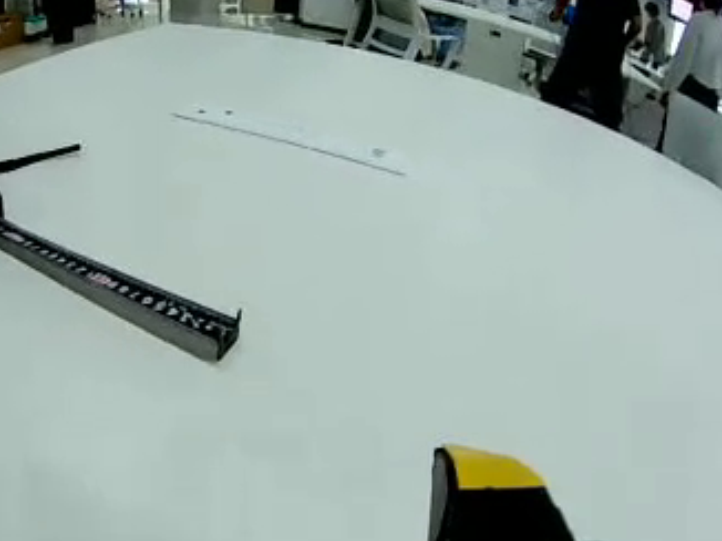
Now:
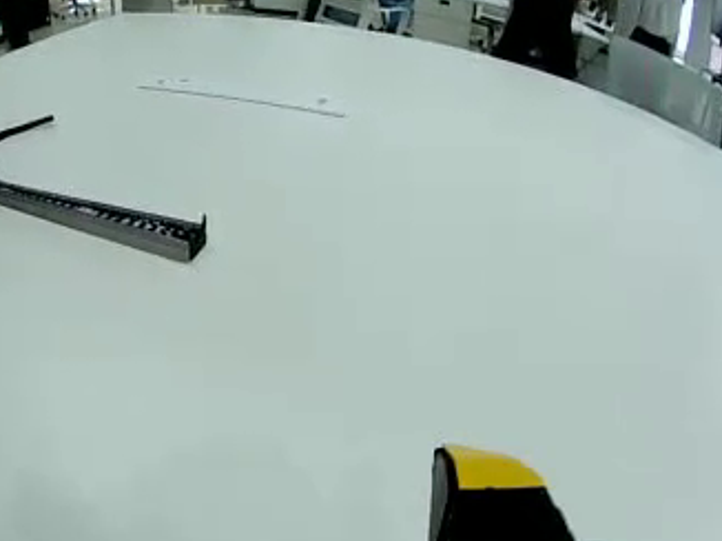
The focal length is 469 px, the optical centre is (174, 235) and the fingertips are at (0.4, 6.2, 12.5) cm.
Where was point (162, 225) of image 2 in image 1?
[189, 312]
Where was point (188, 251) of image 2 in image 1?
[216, 349]
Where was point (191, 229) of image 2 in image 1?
[222, 323]
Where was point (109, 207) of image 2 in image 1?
[130, 279]
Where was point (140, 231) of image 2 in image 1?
[163, 317]
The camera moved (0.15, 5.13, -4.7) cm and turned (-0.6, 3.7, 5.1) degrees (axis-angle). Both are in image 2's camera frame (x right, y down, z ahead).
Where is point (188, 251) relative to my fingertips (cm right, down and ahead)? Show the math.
In image 1: (216, 349)
Lens distortion: small
Without the rotation = (216, 349) rotated by (0.6, -3.7, -5.1) degrees = (195, 341)
Disparity in y = 341 - 251 = 90 px
Pixels from centre = 341 - 235 = 106 px
Depth = (focal length * move down - pixels from centre * move ahead) / disparity = (469 * 5.13 - 106 * (-4.7)) / 90 = (2405.97 - (-498.2)) / 90 = 2904.17 / 90 = 32.3 cm
Right of the camera = (x - centre x) * depth / focal length = (188 - 174) * 32.3 / 469 = 1.0 cm
Down from the camera = (y - centre y) * depth / focal length = (251 - 235) * 32.3 / 469 = 1.1 cm
From the fingertips = (right, down, depth) - fingertips = (1.0, 1.1, 32.3) - (0.4, 6.2, 12.5) = (0.6, -5.1, 19.8) cm
Between the fingers? no
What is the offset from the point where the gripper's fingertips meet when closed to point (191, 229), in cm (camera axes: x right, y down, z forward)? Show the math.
In image 1: (222, 323)
Lens distortion: small
Without the rotation = (222, 323) rotated by (0.6, -3.7, -5.1) degrees = (199, 314)
Disparity in y = 314 - 229 = 85 px
Pixels from centre = 314 - 235 = 79 px
Depth = (focal length * move down - pixels from centre * move ahead) / disparity = (469 * 5.13 - 79 * (-4.7)) / 85 = (2405.97 - (-371.3)) / 85 = 2777.27 / 85 = 32.7 cm
Right of the camera = (x - centre x) * depth / focal length = (191 - 174) * 32.7 / 469 = 1.2 cm
Down from the camera = (y - centre y) * depth / focal length = (229 - 235) * 32.7 / 469 = -0.4 cm
From the fingertips = (right, down, depth) - fingertips = (1.2, -0.4, 32.7) - (0.4, 6.2, 12.5) = (0.8, -6.6, 20.2) cm
Between the fingers? no
